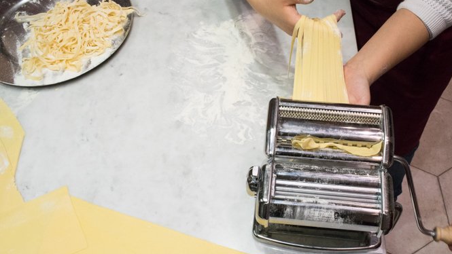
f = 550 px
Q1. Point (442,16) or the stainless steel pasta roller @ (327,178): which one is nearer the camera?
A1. The stainless steel pasta roller @ (327,178)

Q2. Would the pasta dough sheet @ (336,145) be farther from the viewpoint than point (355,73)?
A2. No

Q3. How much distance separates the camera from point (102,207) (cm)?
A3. 93.1cm

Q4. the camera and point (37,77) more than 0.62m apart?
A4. Yes

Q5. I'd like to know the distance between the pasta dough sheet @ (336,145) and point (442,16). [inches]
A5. 14.1in

